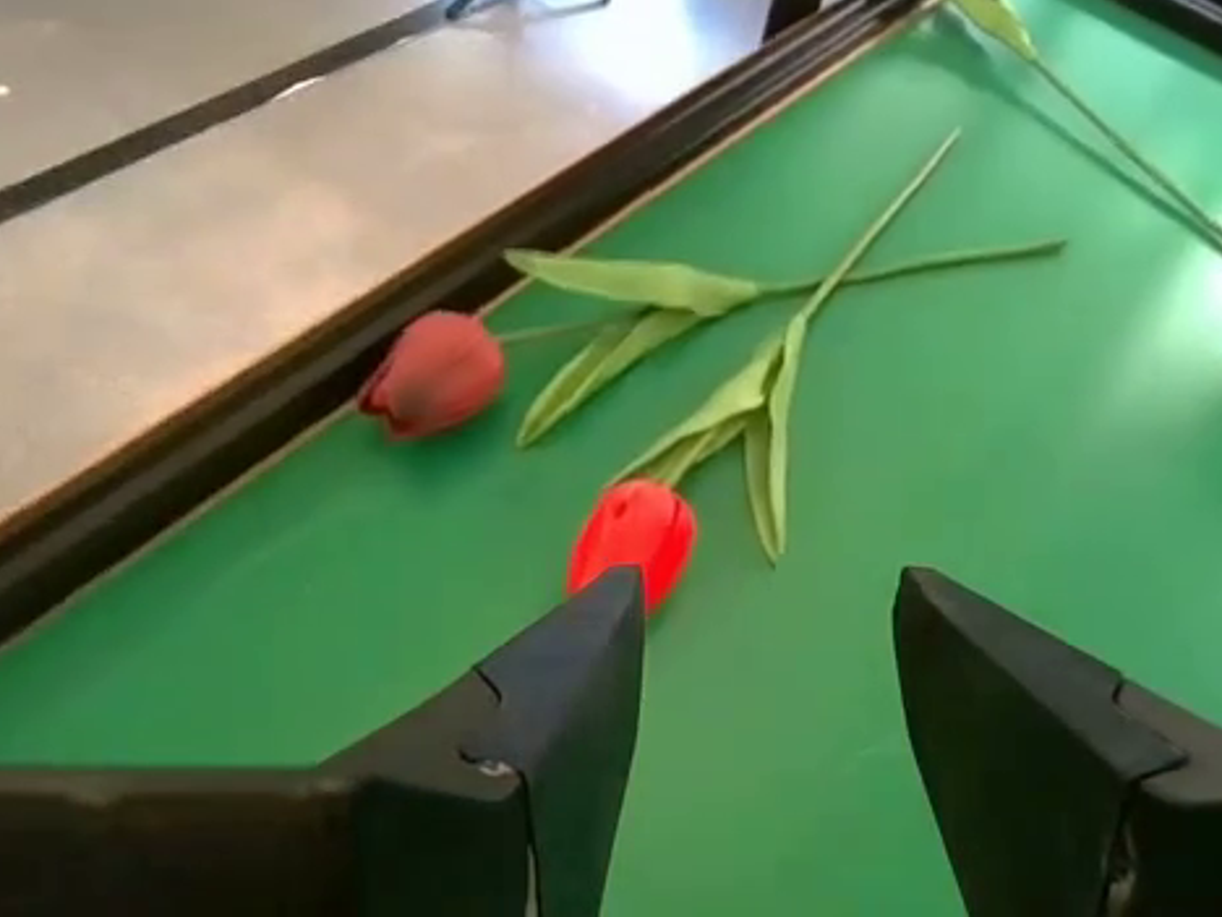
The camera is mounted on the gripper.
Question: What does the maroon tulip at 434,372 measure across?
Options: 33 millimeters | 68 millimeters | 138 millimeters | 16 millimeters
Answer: 33 millimeters

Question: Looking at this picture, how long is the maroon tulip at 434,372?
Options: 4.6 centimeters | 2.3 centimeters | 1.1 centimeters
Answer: 4.6 centimeters

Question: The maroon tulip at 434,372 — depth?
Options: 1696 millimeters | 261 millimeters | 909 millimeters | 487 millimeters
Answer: 261 millimeters

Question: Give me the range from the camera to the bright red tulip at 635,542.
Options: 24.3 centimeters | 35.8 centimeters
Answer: 24.3 centimeters

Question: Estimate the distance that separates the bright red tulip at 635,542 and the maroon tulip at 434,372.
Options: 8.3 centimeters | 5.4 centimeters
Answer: 8.3 centimeters

